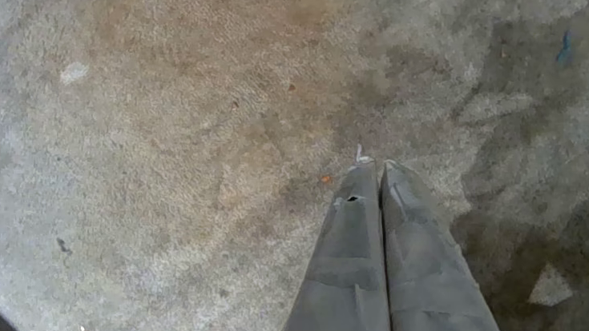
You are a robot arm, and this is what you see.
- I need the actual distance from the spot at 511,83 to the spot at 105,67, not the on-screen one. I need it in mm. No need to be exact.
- About 380mm
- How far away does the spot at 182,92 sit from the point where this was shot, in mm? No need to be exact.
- About 502mm
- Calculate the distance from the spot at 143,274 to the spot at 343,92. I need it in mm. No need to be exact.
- About 271mm
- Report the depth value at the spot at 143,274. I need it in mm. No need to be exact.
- About 530mm
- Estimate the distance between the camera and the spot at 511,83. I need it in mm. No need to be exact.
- About 477mm
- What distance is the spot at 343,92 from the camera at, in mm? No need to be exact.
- About 491mm
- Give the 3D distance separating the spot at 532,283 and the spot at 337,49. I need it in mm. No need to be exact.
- About 302mm
